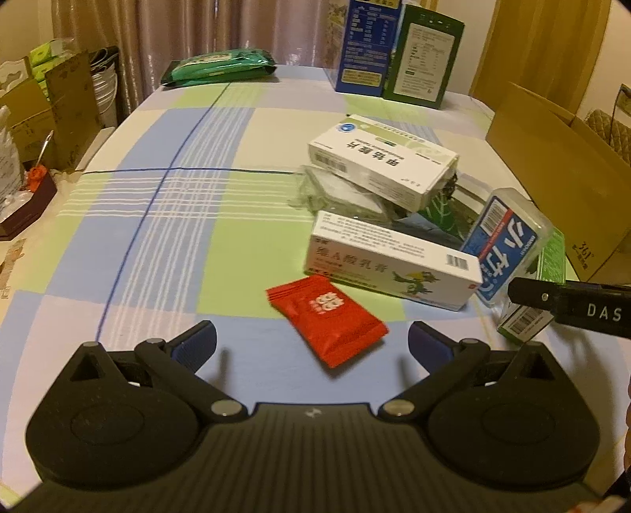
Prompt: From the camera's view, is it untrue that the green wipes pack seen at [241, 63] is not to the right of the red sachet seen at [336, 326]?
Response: no

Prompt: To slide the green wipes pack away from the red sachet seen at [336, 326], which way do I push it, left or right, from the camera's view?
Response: left

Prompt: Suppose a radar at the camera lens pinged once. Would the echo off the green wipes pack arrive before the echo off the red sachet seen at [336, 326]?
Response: no

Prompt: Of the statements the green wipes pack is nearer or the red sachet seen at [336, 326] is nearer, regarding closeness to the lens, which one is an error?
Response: the green wipes pack is nearer

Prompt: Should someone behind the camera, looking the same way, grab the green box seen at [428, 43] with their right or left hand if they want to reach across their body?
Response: left

